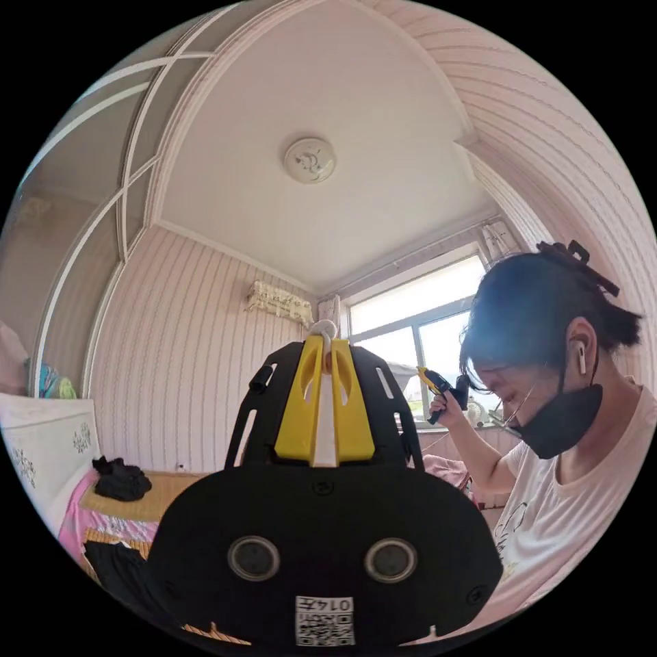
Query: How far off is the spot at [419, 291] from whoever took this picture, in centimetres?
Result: 247.9 cm
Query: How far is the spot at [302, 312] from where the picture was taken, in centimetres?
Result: 292.2 cm
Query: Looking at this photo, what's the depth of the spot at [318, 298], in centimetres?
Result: 337.2 cm
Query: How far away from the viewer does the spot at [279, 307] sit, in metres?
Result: 2.648 m
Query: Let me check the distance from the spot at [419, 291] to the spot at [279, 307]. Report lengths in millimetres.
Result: 1982 mm
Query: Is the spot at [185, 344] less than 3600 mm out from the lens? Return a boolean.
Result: true
